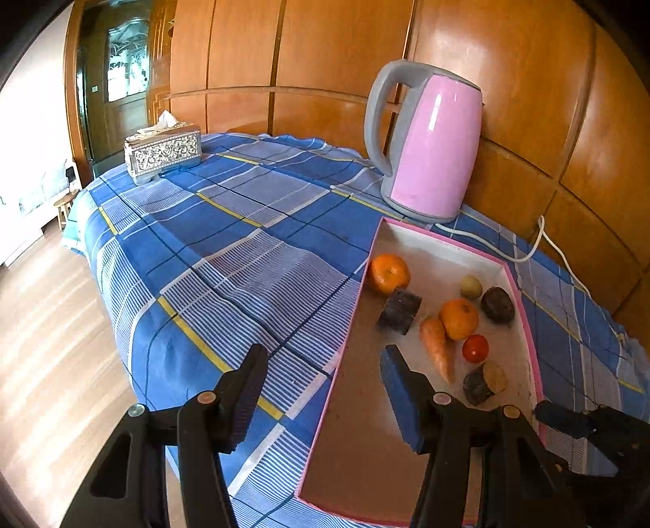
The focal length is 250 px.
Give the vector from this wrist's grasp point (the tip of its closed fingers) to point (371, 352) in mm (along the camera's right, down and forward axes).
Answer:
(40, 22, 65)

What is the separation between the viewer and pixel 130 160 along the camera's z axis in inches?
13.51

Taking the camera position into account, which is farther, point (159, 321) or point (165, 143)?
point (165, 143)

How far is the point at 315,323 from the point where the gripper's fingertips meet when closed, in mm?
84

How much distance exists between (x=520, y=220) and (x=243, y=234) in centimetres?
55.3

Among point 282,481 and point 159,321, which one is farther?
point 159,321

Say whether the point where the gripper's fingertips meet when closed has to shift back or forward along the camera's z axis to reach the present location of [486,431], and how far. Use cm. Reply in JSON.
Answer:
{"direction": "back", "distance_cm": 7.3}

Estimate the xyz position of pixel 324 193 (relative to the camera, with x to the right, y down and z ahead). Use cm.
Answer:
(0.3, -14.7, 39.5)

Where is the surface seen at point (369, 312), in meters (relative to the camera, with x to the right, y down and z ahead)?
(0.043, 0.027, 0.224)

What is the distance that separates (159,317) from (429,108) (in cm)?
40.9

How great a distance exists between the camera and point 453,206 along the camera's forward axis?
1.162ft

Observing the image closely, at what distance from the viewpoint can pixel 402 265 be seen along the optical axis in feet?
0.737

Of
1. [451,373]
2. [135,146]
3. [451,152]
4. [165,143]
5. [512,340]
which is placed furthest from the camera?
[165,143]

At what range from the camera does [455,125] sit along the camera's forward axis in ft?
0.861

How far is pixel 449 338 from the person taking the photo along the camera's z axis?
0.687 ft

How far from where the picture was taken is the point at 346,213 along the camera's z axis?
1.171 feet

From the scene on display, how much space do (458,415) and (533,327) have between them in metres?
0.298

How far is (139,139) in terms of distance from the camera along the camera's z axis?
1.109ft

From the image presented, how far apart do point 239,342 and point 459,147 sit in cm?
37.3

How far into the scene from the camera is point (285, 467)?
0.433 feet

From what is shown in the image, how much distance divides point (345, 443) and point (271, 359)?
0.084m

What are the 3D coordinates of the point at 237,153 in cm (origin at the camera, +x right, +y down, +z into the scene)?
(-20.9, -31.4, 52.4)

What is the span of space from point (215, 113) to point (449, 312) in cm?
100.1

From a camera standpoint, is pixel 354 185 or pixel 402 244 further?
pixel 354 185

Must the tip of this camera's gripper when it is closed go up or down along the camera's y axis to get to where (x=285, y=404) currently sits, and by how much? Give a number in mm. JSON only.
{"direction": "down", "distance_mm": 51}

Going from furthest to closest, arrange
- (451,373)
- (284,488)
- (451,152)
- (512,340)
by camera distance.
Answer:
(451,152), (512,340), (451,373), (284,488)

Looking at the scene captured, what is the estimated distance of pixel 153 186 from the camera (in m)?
0.385
